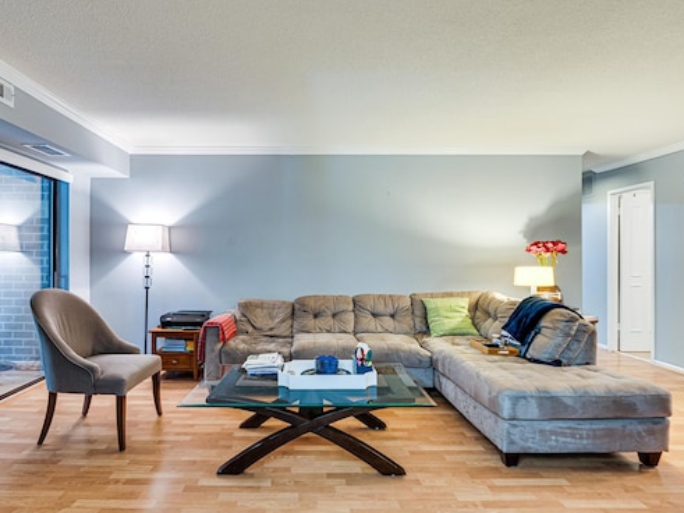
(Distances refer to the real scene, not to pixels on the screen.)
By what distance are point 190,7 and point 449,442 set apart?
2938 mm

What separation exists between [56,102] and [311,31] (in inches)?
87.6

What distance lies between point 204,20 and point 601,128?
12.5 feet

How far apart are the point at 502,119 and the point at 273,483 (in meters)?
3.42

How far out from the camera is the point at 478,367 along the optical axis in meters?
3.25

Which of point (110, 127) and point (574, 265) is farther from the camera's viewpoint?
point (574, 265)

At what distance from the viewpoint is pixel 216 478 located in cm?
247

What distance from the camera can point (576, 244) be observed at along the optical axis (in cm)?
535

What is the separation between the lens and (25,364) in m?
4.05

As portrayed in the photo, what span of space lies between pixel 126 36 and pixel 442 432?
315 centimetres

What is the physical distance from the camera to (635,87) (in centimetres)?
346

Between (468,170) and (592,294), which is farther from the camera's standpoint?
(592,294)

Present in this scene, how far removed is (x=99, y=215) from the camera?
4917mm

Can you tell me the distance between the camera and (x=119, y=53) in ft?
8.75

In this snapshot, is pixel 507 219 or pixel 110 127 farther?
pixel 507 219

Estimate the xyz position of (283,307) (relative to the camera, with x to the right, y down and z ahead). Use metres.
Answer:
(-0.61, 0.52, 4.69)

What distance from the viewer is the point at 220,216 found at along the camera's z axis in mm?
5008

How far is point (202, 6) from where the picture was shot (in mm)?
2197

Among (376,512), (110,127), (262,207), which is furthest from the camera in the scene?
(262,207)

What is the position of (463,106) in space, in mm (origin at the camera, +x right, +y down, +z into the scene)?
(950, -1188, 3795)

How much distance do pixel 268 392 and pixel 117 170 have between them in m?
3.23

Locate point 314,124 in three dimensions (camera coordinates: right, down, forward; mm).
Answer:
(-262, -1197, 4222)

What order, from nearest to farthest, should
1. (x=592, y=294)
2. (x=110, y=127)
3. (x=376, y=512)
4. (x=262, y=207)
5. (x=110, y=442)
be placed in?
(x=376, y=512) < (x=110, y=442) < (x=110, y=127) < (x=262, y=207) < (x=592, y=294)
